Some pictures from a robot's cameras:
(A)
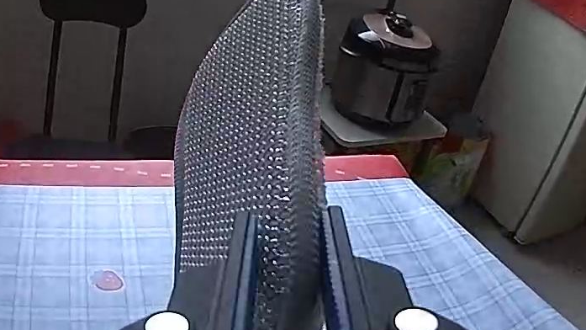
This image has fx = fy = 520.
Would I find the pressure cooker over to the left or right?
right
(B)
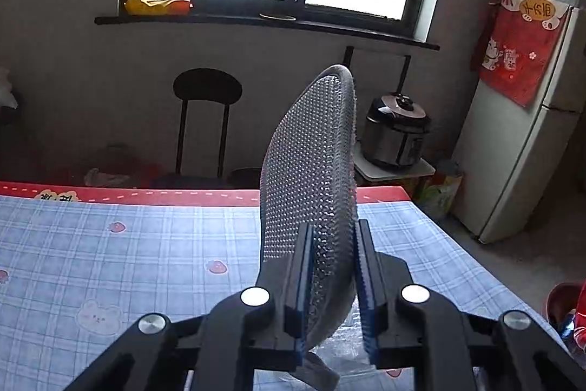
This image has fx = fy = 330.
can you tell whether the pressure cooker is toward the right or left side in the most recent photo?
right
